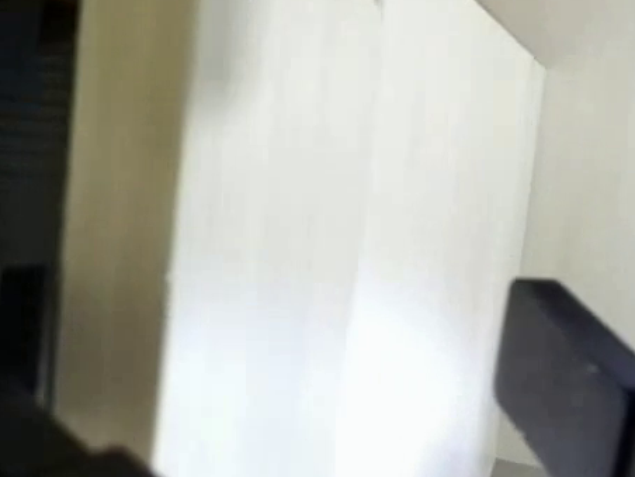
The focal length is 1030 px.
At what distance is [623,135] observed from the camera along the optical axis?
219.3cm

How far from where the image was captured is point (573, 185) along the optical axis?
222.2cm

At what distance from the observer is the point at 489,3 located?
86.93 inches

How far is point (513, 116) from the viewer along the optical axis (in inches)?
59.75

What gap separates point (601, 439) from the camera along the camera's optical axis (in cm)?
14.5

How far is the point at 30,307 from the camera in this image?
0.139 metres

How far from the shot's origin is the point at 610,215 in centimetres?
222.0

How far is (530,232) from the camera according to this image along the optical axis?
2250 mm

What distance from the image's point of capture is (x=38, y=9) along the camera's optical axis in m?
0.403

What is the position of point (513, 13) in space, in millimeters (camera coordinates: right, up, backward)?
(382, 456, -2202)
